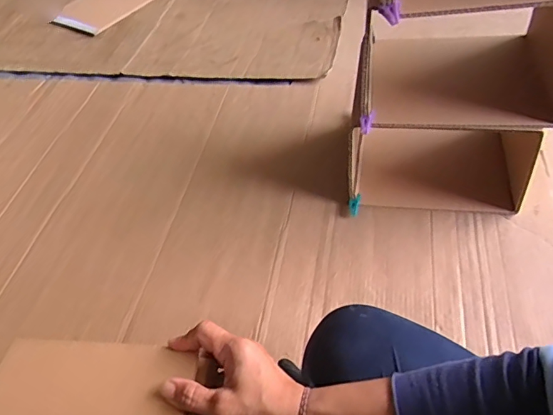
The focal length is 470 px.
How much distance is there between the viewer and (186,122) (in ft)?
3.568

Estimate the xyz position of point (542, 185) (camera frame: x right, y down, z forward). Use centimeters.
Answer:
(48.9, -4.1, 85.4)

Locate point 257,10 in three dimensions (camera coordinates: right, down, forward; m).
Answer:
(-0.054, -0.564, 1.341)

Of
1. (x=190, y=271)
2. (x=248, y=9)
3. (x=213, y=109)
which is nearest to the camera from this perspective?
(x=190, y=271)

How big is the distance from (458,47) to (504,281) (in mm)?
436

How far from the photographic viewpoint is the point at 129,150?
1039 millimetres

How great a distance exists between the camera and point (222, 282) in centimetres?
78.0

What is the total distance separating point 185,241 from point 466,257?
1.595 feet

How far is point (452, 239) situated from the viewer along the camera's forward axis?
816 mm

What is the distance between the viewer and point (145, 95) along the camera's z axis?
1.150 metres

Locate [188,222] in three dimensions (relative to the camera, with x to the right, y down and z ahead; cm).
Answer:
(-16.2, 2.8, 86.5)

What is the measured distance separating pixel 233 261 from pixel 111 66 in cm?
72.6

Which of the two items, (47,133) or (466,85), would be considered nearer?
(466,85)

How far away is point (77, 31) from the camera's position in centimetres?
137.2

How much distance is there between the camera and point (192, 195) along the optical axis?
91.4 centimetres

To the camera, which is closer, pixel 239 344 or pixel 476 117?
pixel 239 344

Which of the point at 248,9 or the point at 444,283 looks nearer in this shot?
the point at 444,283

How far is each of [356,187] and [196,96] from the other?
0.498 meters

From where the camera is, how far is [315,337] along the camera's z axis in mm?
535

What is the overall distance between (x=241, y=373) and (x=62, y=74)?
1139 mm

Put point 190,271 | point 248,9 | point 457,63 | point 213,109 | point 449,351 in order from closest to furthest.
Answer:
1. point 449,351
2. point 190,271
3. point 457,63
4. point 213,109
5. point 248,9

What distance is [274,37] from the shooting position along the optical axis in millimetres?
1303
